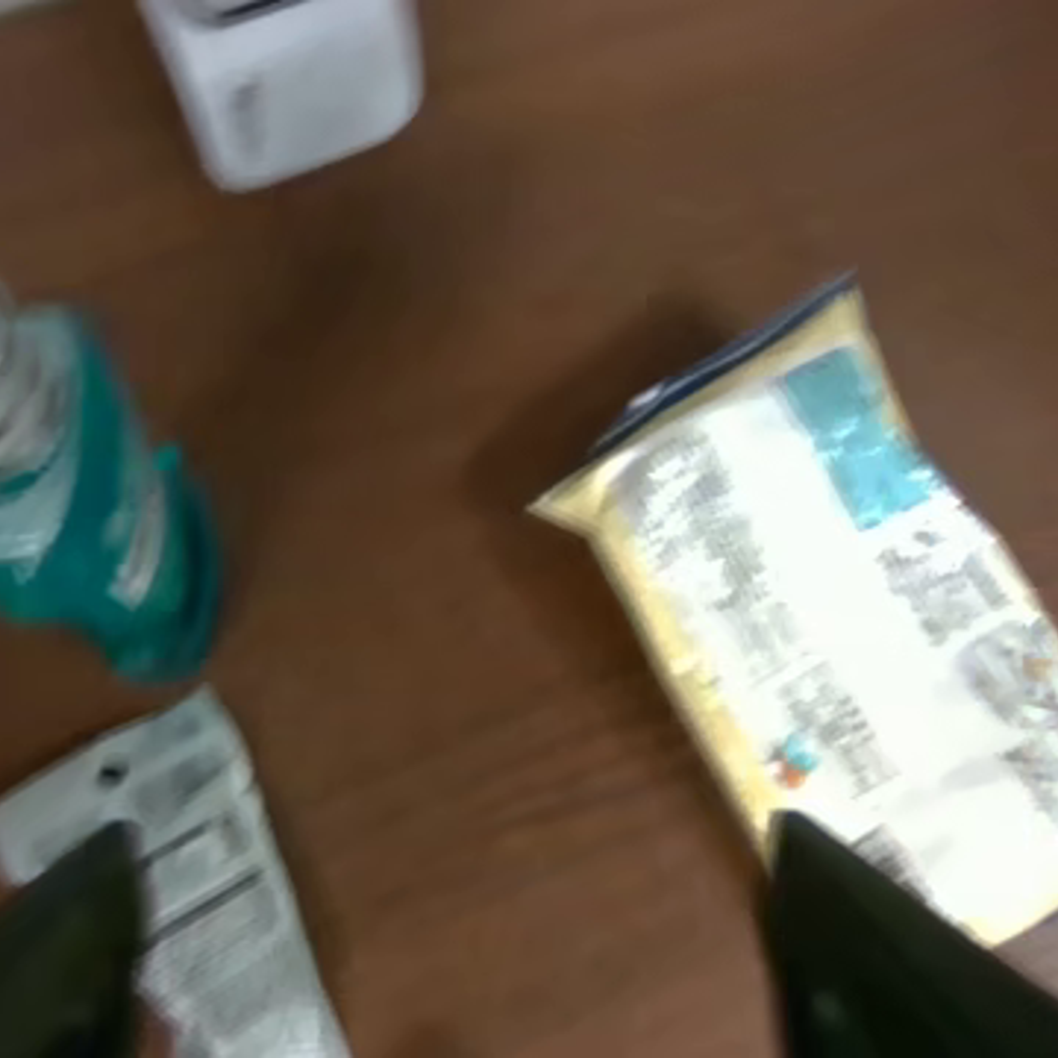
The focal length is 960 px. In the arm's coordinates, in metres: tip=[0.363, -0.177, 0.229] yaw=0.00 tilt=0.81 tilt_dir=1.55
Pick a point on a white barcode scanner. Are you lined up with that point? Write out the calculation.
White barcode scanner: at (298, 77)
Spot straight below the gripper: (443, 875)
Gap right in the image ≈ -0.060 m
Gap up in the image ≈ 0.284 m
Image right, in the arm's axes = (cos(yaw), sin(yaw)) = (cos(0.00), sin(0.00)) = (1.000, 0.000)
Image up, in the arm's axes = (-sin(yaw), cos(yaw)) = (0.000, 1.000)
Move = gap right * image right + gap up * image up = -0.060 * (1.000, 0.000) + 0.284 * (0.000, 1.000) = (-0.060, 0.284) m
Goal = tip + move = (0.363, -0.177) + (-0.060, 0.284) = (0.303, 0.107) m
Length of the move = sqrt((-0.060)^2 + 0.284^2) = 0.290 m
Lined up (within 0.02 m)? 0.290 >= 0.02, so no
